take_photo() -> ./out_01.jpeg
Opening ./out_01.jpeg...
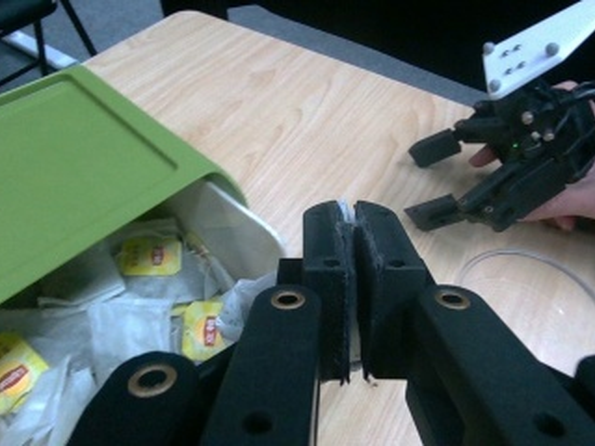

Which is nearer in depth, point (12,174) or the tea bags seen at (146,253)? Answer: point (12,174)
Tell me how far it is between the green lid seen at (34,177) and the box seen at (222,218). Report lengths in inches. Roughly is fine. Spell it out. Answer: three inches
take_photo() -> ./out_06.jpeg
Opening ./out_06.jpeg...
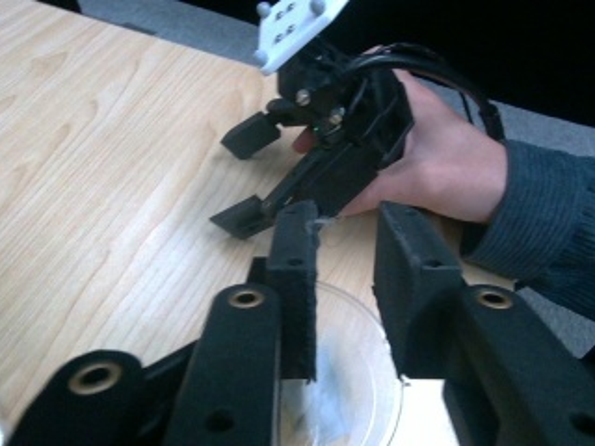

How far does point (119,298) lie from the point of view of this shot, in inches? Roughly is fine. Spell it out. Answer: nine inches
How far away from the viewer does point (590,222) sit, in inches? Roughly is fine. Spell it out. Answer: nine inches
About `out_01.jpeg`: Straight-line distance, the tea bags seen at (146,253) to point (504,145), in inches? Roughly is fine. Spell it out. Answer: eleven inches
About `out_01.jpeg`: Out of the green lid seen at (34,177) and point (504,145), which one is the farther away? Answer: point (504,145)
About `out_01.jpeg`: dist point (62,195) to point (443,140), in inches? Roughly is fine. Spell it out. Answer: eleven inches
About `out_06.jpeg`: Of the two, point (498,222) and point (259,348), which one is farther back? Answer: point (498,222)
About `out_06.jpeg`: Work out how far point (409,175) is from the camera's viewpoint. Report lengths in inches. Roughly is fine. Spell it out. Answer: nine inches
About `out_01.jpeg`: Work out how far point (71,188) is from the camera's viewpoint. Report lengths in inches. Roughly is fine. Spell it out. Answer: seven inches
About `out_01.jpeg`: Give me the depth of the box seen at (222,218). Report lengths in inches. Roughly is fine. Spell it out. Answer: eight inches
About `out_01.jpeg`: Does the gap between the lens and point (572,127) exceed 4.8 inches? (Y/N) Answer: Y
